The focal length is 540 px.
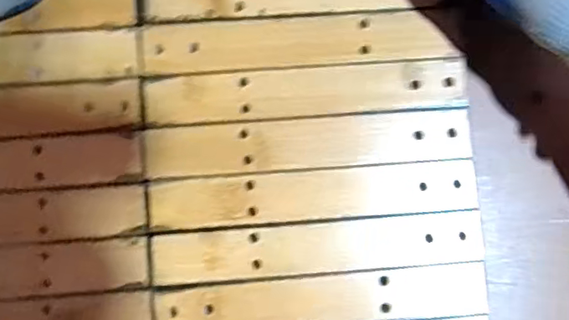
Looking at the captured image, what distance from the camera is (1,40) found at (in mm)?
299

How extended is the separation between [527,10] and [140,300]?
0.243m

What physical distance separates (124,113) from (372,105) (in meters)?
0.138

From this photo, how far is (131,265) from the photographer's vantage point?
0.293 m

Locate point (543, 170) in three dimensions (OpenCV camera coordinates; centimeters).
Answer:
(15.2, 0.6, 31.9)

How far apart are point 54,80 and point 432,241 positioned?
0.740 feet

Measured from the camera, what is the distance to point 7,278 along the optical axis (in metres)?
0.292

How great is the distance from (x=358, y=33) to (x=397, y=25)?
0.073ft

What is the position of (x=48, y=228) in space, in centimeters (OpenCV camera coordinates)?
(-12.7, 3.7, 29.5)

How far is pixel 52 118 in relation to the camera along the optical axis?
0.295 meters

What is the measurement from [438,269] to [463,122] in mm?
83

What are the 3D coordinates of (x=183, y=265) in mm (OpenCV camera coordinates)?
(-54, 57, 293)

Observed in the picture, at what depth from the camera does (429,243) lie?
30.1 centimetres

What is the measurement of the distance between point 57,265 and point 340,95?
0.180m

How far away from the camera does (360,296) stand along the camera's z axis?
0.298 m

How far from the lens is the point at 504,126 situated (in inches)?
12.52

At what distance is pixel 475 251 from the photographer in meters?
0.304

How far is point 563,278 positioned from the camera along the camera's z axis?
0.319m
